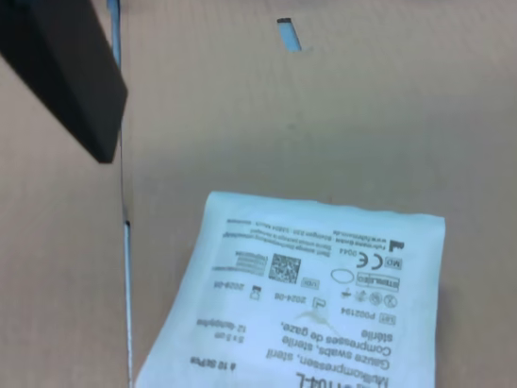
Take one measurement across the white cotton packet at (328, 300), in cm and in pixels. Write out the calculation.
Physical size ≈ 7.2 cm
Opposite edges: (179, 290), (436, 308)
Apparent size = √((436 − 179)² + (308 − 290)²) = 258 px
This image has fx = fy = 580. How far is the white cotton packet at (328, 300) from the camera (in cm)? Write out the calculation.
Distance from the camera = focal length × physical size / apparent size = 580 × 7.2 / 258 = 16.2 cm
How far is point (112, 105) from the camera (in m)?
0.113
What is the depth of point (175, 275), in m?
0.194
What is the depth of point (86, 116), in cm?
9.9
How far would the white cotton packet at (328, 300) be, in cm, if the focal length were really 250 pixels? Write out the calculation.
Distance from the camera = focal length × physical size / apparent size = 250 × 7.2 / 258 = 7.0 cm
